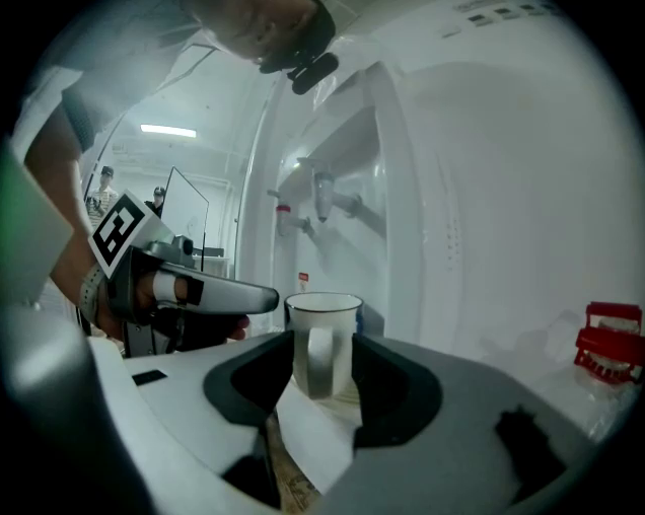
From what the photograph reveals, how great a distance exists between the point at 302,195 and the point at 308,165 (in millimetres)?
121

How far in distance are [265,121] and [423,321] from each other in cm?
117.7

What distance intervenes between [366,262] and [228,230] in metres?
4.64

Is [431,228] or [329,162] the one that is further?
[329,162]

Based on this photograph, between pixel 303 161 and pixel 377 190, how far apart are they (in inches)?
3.38

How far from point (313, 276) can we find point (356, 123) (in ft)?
0.68

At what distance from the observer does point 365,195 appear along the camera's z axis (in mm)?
158

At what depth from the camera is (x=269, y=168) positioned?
743 millimetres

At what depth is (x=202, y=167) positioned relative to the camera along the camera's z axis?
124.45 inches

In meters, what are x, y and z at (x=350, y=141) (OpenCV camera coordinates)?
(0.034, -0.141, 0.157)

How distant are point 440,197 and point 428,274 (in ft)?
0.17

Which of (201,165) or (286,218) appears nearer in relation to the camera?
(286,218)

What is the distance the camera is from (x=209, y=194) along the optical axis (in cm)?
358.2

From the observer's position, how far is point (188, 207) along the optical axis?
3.19 meters

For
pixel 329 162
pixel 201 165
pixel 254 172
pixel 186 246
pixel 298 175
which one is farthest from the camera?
pixel 201 165

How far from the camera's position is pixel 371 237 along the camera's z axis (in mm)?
151

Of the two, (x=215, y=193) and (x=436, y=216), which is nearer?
(x=436, y=216)

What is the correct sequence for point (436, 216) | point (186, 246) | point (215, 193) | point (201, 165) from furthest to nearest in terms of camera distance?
point (215, 193) → point (201, 165) → point (186, 246) → point (436, 216)

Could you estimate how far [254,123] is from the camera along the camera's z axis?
2.39 m

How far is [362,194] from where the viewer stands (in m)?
0.16

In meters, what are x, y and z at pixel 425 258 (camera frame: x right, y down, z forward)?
(0.065, 0.000, 0.085)

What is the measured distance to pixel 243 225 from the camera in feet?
2.25

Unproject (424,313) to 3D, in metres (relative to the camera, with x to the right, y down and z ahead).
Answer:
(0.065, 0.036, 0.084)
